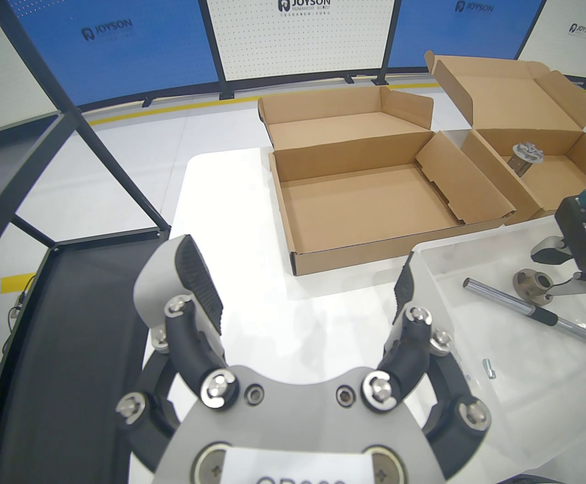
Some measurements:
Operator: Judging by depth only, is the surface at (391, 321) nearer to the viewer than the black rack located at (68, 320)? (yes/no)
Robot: yes
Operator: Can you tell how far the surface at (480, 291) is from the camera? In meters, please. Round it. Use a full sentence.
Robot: From the lens, the surface at (480, 291) is about 0.29 meters away.
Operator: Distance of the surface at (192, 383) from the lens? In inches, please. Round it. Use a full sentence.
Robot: Relative to the camera, the surface at (192, 383) sits at a depth of 3 inches.
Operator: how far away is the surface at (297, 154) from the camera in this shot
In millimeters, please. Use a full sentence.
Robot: The surface at (297, 154) is at a depth of 390 millimeters.
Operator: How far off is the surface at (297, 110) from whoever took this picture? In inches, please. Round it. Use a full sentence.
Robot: The surface at (297, 110) has a depth from the camera of 19 inches.
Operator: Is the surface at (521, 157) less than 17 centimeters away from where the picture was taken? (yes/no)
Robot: no
